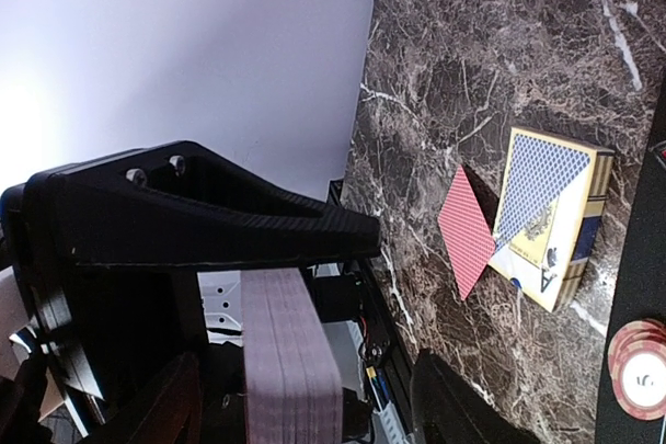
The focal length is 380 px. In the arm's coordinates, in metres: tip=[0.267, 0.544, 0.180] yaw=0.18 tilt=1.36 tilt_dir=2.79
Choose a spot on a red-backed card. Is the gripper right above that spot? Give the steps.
Red-backed card: pixel (470, 243)
Where the gripper would land: (306, 375)
Error right in the picture: about -0.126 m, after correcting for the viewing angle (in raw pixels, the point is right of the landing spot)
Error up in the picture: about 0.021 m
Picture right, in the arm's axes = (cos(yaw), sin(yaw)) = (cos(0.18), sin(0.18)) = (0.984, 0.179)
Picture up, in the arm's axes = (-sin(yaw), cos(yaw)) = (-0.179, 0.984)
Move = error right * picture right + error up * picture up = -0.126 * (0.984, 0.179) + 0.021 * (-0.179, 0.984) = (-0.128, -0.002) m
New position = tip + move = (0.267, 0.544) + (-0.128, -0.002) = (0.139, 0.542) m
Distance to move = sqrt((-0.128)^2 + (-0.002)^2) = 0.128 m
Lined up (within 0.02 m)? 0.128 >= 0.02, so no
